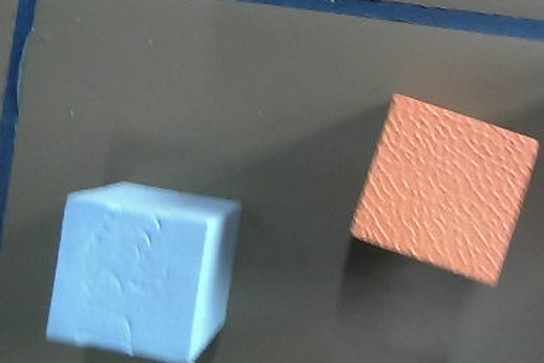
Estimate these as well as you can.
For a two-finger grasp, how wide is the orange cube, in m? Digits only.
0.060
